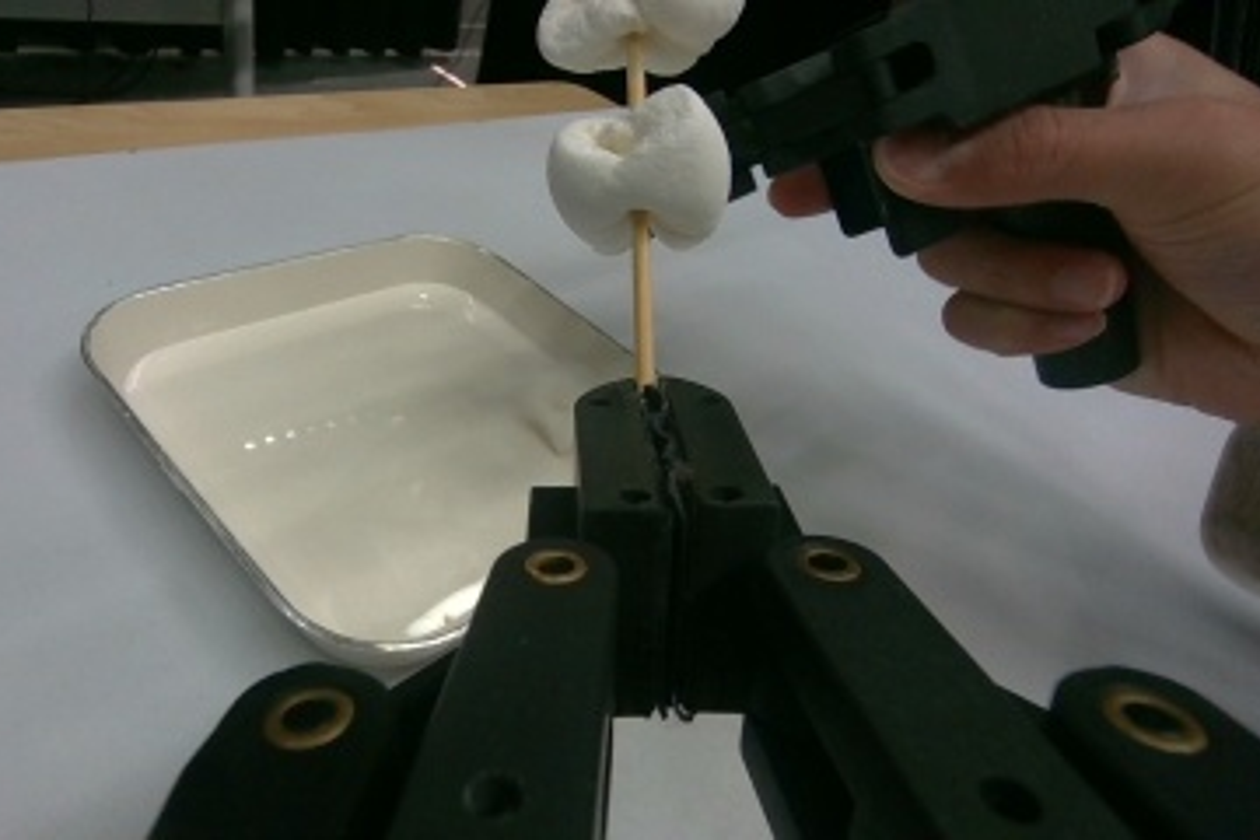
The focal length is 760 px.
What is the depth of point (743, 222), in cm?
44.4
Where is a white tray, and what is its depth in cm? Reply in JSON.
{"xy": [348, 383], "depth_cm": 25.0}
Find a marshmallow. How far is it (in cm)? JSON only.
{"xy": [638, 159], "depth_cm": 14.2}
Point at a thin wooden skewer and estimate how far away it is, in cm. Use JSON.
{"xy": [631, 43], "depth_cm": 15.3}
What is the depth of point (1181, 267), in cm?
17.3
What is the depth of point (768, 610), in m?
0.072
